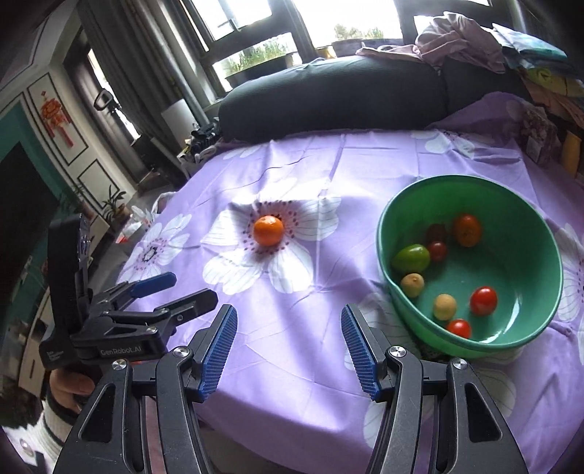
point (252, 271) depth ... 12 inches
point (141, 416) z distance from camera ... 2 inches
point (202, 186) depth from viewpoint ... 22 inches
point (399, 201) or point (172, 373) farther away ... point (399, 201)
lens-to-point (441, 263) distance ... 9 inches
